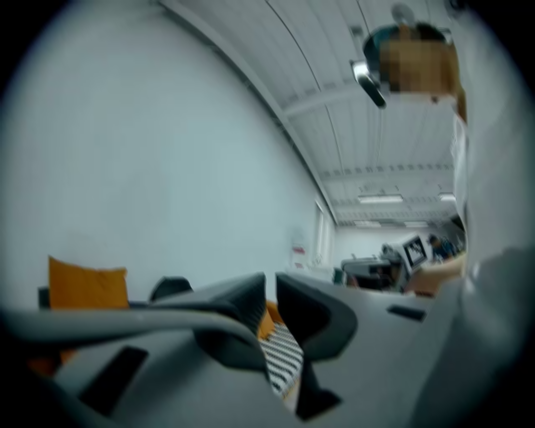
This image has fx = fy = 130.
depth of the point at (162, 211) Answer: Roughly 55 centimeters.
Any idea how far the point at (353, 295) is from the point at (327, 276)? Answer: Roughly 275 centimeters.
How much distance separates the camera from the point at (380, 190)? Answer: Roughly 280 centimeters.
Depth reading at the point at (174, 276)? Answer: Roughly 57 centimeters.
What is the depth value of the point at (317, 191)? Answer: Roughly 320 centimeters.
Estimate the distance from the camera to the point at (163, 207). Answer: Roughly 56 centimeters.
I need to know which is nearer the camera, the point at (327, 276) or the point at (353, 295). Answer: The point at (353, 295).
